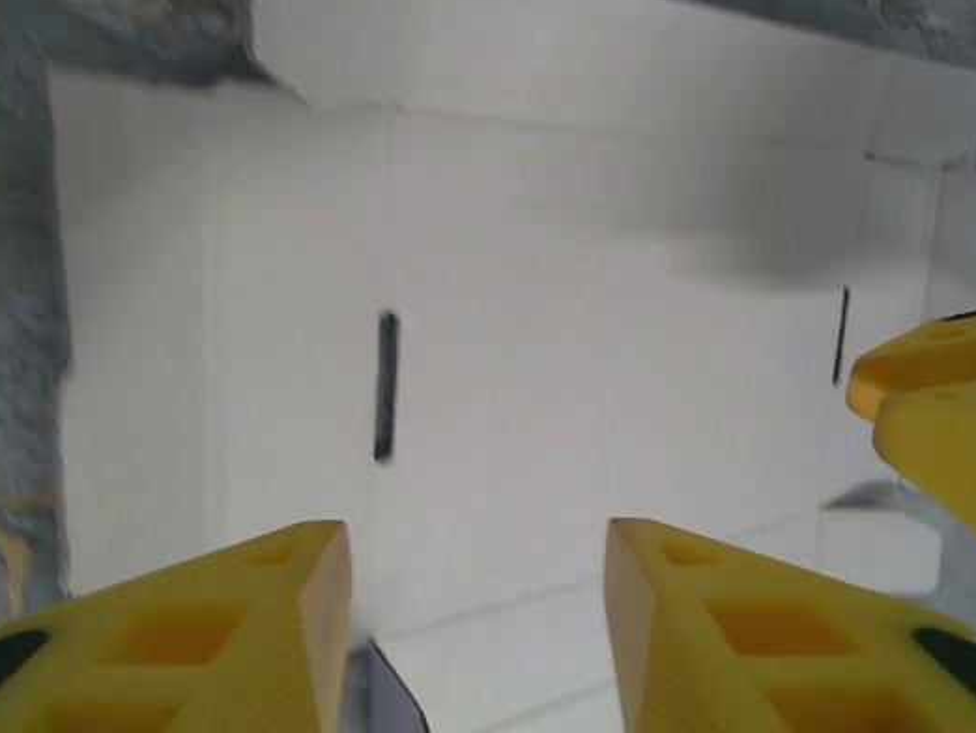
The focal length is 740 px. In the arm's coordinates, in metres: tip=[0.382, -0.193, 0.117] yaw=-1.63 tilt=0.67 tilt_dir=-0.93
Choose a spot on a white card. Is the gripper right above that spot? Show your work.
White card: pixel (606, 322)
Where the gripper would land: (264, 416)
Error right in the image ≈ 0.108 m
Error up in the image ≈ 0.017 m
Image right, in the arm's axes = (cos(yaw), sin(yaw)) = (cos(-1.63), sin(-1.63)) = (-0.059, -0.998)
Image up, in the arm's axes = (-sin(yaw), cos(yaw)) = (0.998, -0.059)
Move = error right × image right + error up × image up = 0.108 × (-0.059, -0.998) + 0.017 × (0.998, -0.059) = (0.011, -0.109) m
Goal = tip + move = (0.382, -0.193) + (0.011, -0.109) = (0.393, -0.302) m
Distance to move = √(0.011² + (-0.109)²) = 0.110 m
Lined up (within 0.02 m)? 0.110 ≥ 0.02, so no
